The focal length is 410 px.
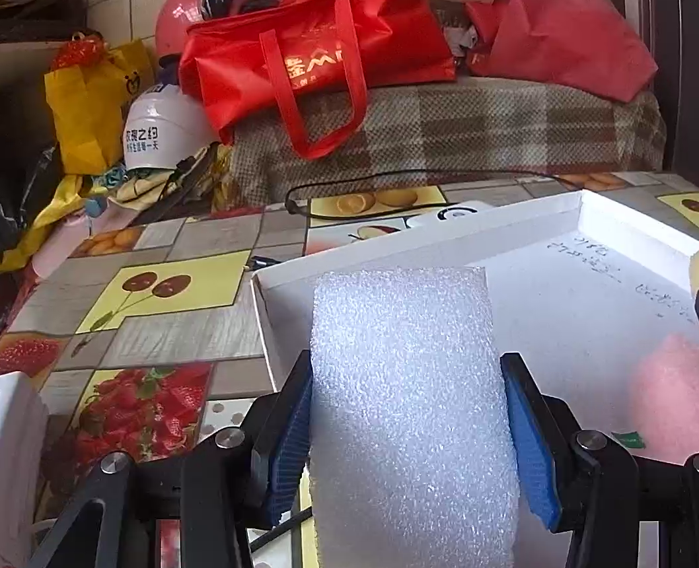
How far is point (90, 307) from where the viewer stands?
0.329 meters

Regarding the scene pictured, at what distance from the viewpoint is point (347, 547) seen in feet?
0.270

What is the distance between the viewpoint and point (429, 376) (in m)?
0.102

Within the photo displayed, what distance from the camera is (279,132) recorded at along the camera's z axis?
1.798ft

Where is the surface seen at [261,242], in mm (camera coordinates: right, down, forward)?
(-90, -41, 405)

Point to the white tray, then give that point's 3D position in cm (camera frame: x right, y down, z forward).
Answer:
[414, 245], at (4.5, -2.7, 28.1)

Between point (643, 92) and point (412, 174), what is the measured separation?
40.5 centimetres

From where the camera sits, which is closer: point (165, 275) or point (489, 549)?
point (489, 549)

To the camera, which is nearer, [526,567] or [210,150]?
[526,567]

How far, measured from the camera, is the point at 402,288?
0.388 ft

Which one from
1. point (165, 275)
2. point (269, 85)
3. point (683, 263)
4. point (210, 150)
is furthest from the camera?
point (210, 150)

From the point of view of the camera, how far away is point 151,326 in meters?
0.294

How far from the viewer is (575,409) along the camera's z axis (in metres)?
0.174

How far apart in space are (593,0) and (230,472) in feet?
2.317

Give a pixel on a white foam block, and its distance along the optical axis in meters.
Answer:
(411, 415), 0.097 meters

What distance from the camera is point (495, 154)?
56.0cm

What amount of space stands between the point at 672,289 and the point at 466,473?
0.265m

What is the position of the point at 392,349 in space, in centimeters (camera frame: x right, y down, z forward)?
(1.1, 1.8, 10.8)

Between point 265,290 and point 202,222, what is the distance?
0.254 m
